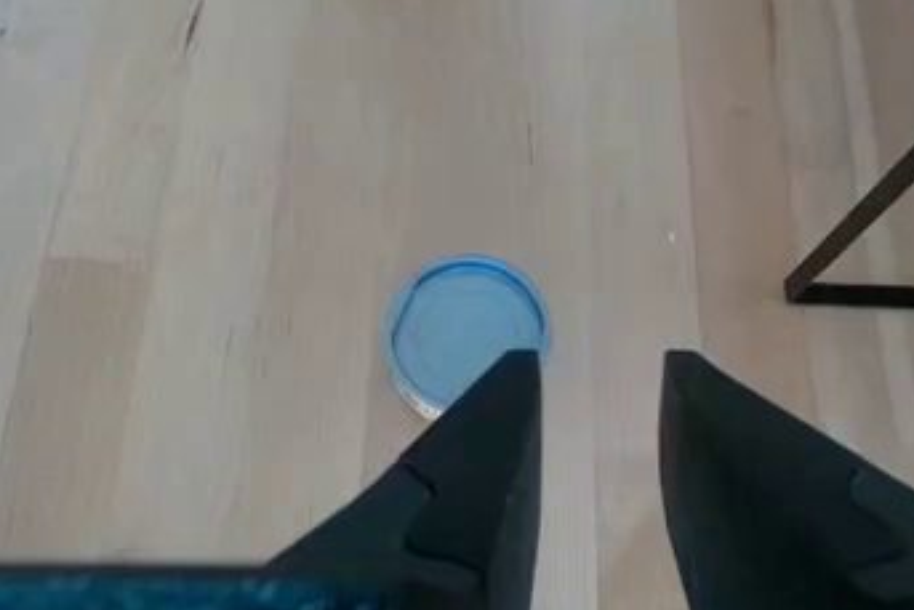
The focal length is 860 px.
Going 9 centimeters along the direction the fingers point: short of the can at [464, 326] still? yes
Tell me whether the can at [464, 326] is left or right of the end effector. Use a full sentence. Relative to the end effector, the can at [464, 326] falls on the left.
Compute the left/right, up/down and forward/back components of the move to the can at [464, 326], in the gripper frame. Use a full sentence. Go 2.4 centimeters to the left, 8.9 centimeters down and 21.0 centimeters forward.
